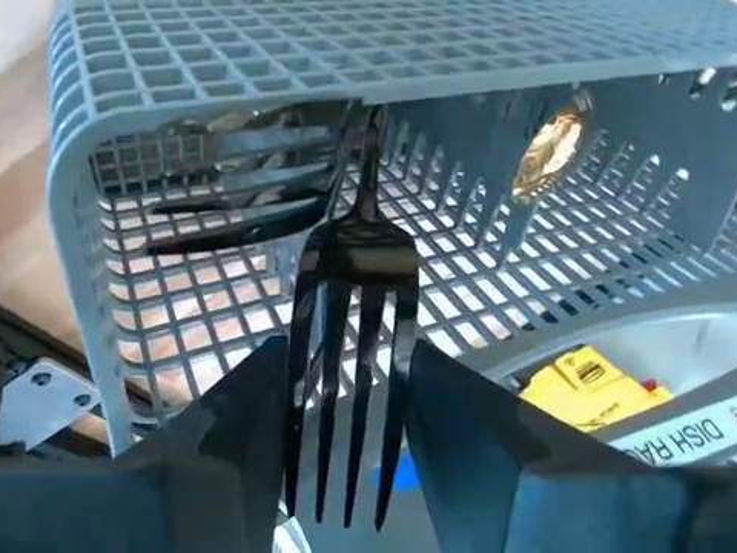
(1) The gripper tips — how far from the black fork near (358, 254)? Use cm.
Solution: Around 2.5 cm.
